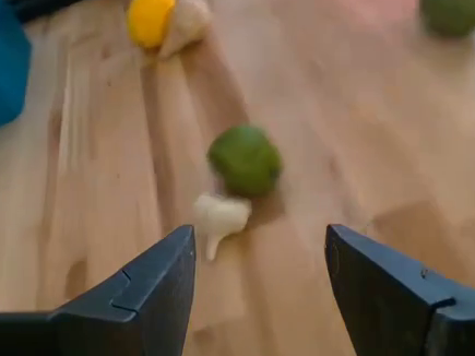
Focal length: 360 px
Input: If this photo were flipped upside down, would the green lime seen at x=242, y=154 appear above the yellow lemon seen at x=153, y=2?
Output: yes
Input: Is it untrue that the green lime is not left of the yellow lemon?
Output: no
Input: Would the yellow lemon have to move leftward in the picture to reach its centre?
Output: no
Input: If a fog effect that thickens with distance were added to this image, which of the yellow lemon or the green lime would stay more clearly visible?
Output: the green lime
